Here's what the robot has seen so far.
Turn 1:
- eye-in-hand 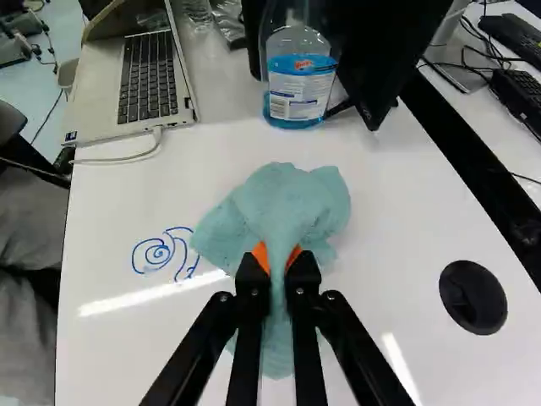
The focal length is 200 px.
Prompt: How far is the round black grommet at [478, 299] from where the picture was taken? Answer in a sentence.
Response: In camera coordinates, the round black grommet at [478, 299] has a depth of 24.8 centimetres.

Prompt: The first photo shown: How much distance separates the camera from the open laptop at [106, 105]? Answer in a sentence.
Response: The depth at the open laptop at [106, 105] is 34.7 centimetres.

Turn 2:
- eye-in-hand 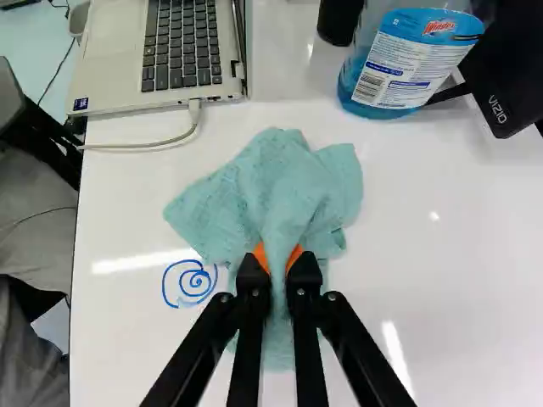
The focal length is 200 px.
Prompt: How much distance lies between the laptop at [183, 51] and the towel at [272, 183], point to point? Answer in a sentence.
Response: Going straight from the laptop at [183, 51] to the towel at [272, 183] covers 23.6 centimetres.

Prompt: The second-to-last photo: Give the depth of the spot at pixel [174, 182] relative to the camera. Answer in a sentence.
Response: In camera coordinates, the spot at pixel [174, 182] has a depth of 30.7 centimetres.

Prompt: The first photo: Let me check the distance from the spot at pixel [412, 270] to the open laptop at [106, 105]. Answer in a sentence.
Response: Measured point to point, the spot at pixel [412, 270] and the open laptop at [106, 105] are 55.3 centimetres apart.

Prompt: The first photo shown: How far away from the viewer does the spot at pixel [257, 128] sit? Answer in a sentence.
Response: As far as I can tell, the spot at pixel [257, 128] is 35.6 centimetres from the camera.

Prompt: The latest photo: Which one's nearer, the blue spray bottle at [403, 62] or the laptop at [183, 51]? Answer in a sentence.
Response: Between the blue spray bottle at [403, 62] and the laptop at [183, 51], the one that comes first in depth is the blue spray bottle.

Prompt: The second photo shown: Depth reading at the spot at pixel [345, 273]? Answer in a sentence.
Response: Measured from the camera, the spot at pixel [345, 273] is 20.7 centimetres away.

